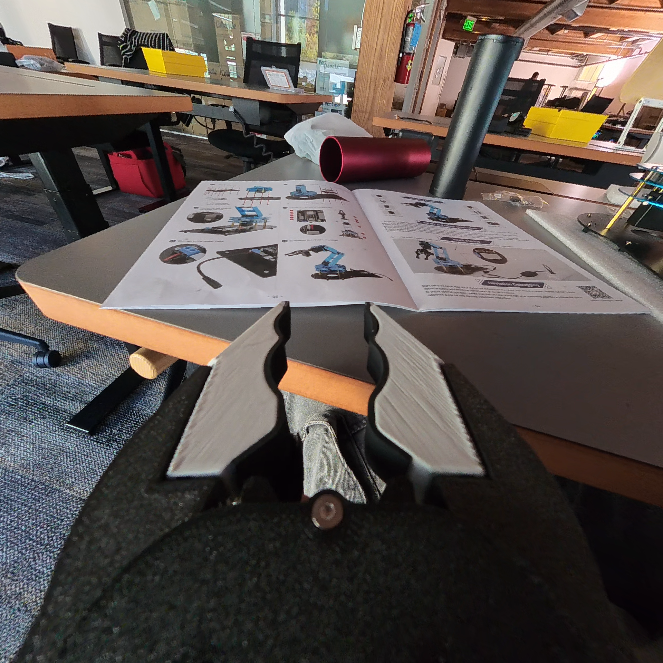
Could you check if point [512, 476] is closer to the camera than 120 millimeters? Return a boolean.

True

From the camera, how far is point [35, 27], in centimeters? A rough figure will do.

I'd estimate 380 centimeters.

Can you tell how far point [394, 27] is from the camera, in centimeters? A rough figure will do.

About 191 centimeters from the camera.

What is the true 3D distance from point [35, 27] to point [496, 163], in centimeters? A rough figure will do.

I get 643 centimeters.

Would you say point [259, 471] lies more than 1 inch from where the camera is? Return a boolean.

True

